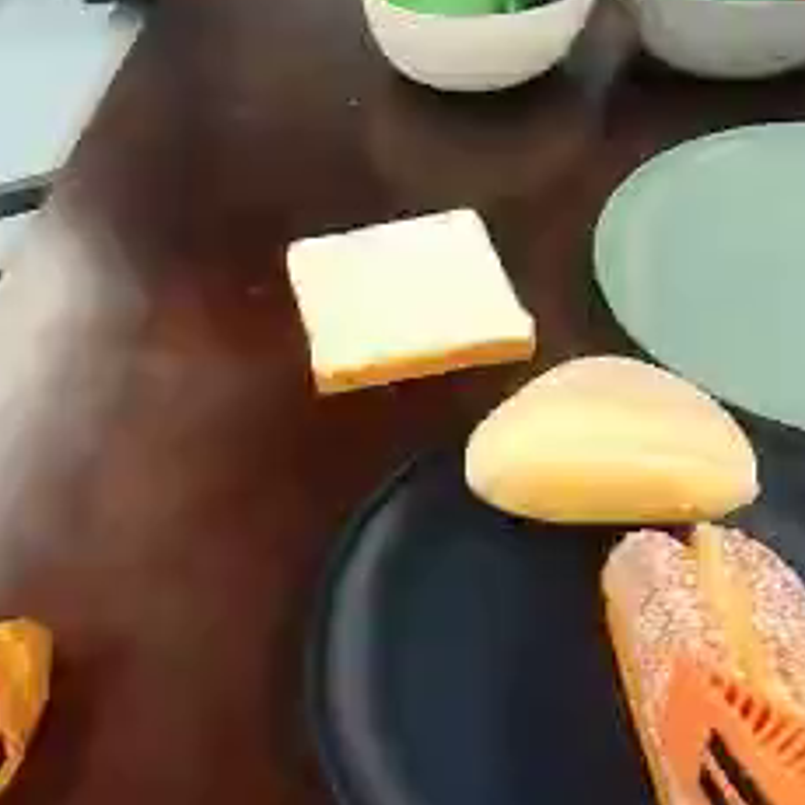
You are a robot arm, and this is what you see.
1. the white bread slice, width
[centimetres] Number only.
11.0
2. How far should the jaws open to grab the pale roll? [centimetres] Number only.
6.7
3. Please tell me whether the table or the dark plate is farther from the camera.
table
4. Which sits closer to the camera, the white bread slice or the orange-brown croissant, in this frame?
orange-brown croissant
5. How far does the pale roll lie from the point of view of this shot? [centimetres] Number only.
32.3
